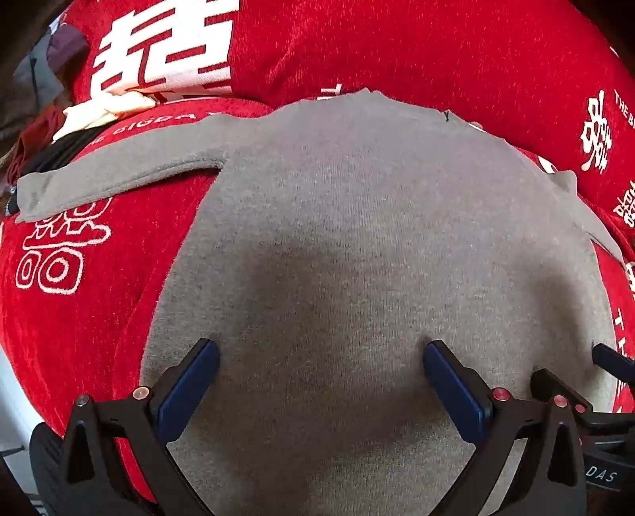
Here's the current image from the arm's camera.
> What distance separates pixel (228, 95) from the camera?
around 0.310m
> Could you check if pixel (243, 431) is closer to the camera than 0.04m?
nope
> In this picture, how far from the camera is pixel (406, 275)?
around 0.137m
